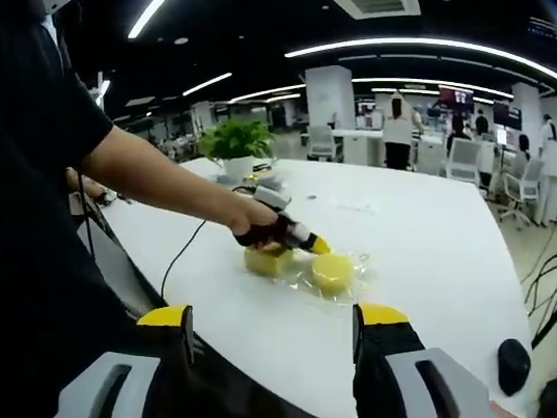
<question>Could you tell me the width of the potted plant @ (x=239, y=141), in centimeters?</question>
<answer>29.0</answer>
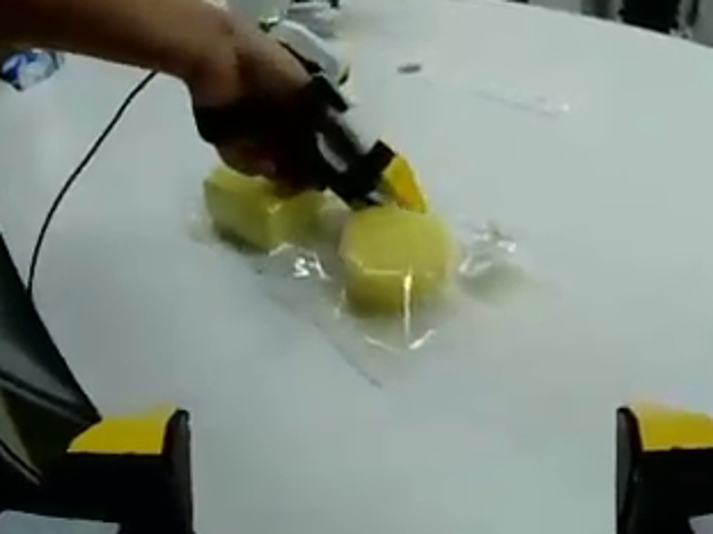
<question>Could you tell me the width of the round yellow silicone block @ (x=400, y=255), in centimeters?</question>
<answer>7.6</answer>
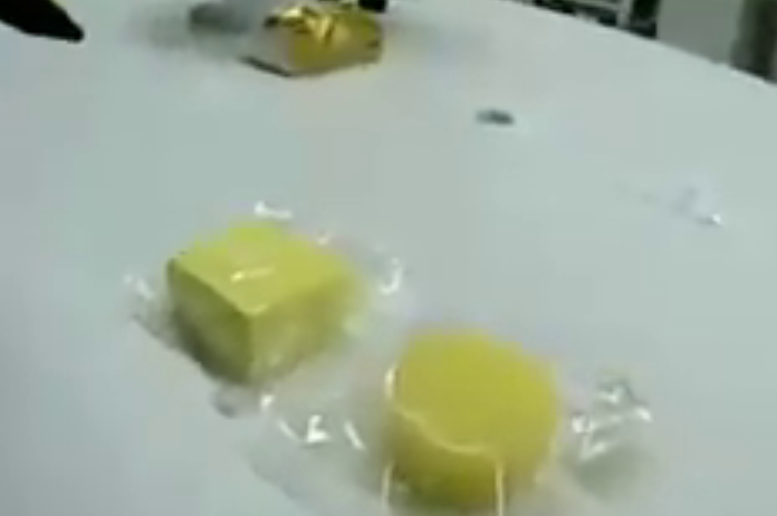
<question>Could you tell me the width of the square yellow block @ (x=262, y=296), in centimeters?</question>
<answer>9.3</answer>
